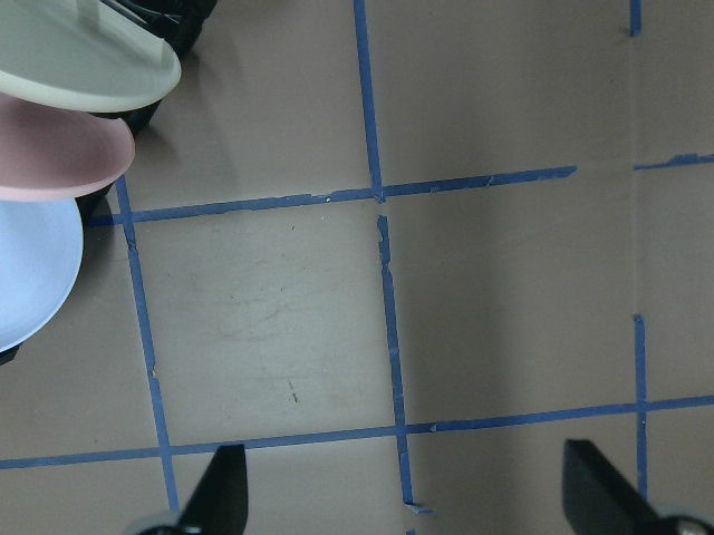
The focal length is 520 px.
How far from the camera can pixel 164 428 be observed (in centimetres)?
52.5

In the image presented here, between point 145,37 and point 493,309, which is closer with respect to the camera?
point 145,37

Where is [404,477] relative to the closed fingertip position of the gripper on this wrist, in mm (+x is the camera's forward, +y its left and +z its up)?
(372, -33, -157)

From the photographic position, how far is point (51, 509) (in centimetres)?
54.0

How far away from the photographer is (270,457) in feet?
1.738

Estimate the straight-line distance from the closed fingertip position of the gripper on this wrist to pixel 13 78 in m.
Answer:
0.305

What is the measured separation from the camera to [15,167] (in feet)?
1.142

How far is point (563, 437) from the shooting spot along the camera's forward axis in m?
0.524

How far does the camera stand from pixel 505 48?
46.4cm

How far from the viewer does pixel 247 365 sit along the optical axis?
1.688ft

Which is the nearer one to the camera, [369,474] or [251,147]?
[251,147]

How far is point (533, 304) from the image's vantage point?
502 millimetres

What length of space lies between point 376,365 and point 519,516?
0.222m

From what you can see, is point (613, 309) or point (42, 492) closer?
point (613, 309)

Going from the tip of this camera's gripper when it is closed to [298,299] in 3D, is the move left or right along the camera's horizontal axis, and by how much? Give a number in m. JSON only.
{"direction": "left", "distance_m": 0.072}

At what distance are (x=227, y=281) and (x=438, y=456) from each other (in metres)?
0.277

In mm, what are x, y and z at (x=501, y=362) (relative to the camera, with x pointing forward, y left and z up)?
(512, -140, -92)

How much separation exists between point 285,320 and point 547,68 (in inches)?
13.28

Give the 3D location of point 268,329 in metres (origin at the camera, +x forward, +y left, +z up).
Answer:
(0.508, 0.090, -0.059)

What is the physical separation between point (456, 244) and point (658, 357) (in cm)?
23.1

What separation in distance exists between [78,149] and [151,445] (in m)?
0.301

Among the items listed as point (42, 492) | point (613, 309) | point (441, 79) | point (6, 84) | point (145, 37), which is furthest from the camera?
point (42, 492)

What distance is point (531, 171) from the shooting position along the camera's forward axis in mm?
481

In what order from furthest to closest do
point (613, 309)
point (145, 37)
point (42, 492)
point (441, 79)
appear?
point (42, 492) > point (613, 309) > point (441, 79) > point (145, 37)

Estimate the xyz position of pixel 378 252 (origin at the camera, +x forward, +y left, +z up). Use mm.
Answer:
(496, -18, 17)

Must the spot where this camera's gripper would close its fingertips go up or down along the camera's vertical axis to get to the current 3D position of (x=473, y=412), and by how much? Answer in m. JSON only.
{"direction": "down", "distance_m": 0.087}

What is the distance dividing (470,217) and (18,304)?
1.380ft
